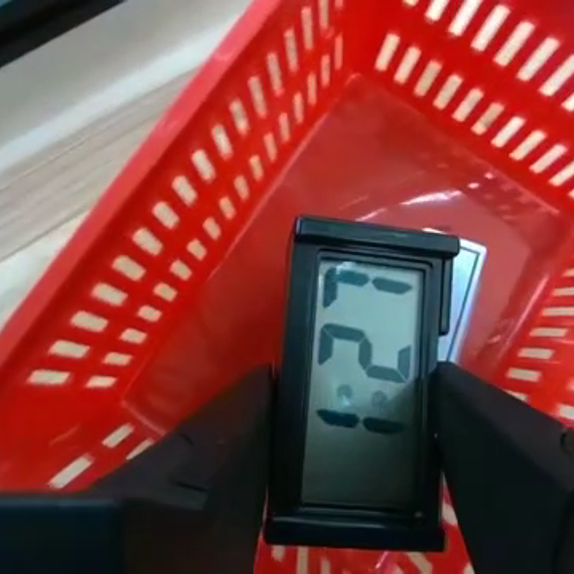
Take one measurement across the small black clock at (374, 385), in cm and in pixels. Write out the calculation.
True size ≈ 3.0 cm
Opposite edges: (279, 379), (427, 389)
Size in the image = √((427 - 279)² + (389 - 379)²) = 148 px
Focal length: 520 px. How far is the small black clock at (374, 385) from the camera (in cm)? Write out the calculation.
Distance from the camera = focal length · true size / size in the image = 520 · 3.0 / 148 = 10.5 cm
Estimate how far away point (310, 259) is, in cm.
10.6
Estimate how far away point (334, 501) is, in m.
0.10
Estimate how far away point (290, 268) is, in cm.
10.6
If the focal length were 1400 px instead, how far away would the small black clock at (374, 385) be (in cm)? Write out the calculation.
Distance from the camera = focal length · true size / size in the image = 1400 · 3.0 / 148 = 28.4 cm
